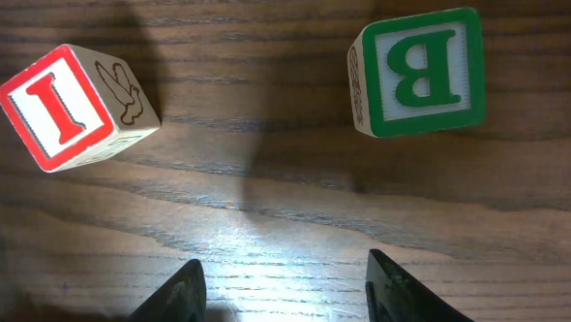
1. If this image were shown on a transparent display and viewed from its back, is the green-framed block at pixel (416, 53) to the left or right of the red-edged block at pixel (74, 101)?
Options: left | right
left
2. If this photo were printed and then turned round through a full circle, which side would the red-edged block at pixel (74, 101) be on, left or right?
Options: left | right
left
